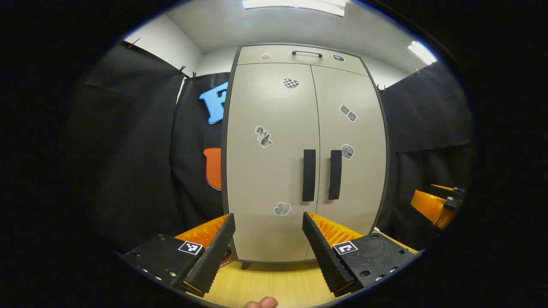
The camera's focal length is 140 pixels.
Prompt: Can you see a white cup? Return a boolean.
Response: false

